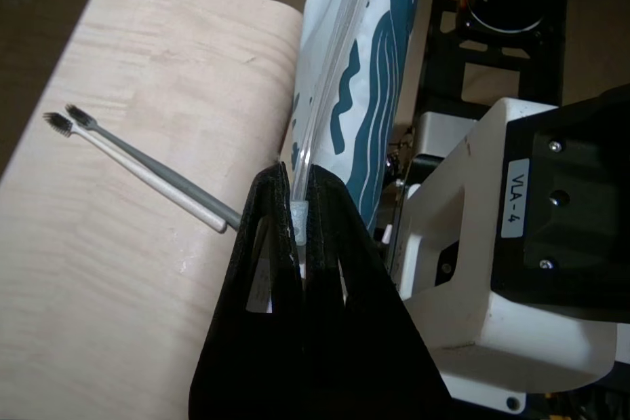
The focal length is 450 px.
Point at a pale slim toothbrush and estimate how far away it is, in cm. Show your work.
Location: (62, 125)
Edge pixels: (45, 113), (225, 227)
Size in pixels = sqrt((225 - 45)**2 + (227 - 113)**2) = 213 px
Real size ~ 17.7 cm
Depth = focal length * real size / size in pixels = 450 * 17.7 / 213 = 37.4 cm
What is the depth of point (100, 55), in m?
0.396
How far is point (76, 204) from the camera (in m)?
0.353
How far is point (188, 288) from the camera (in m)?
0.333
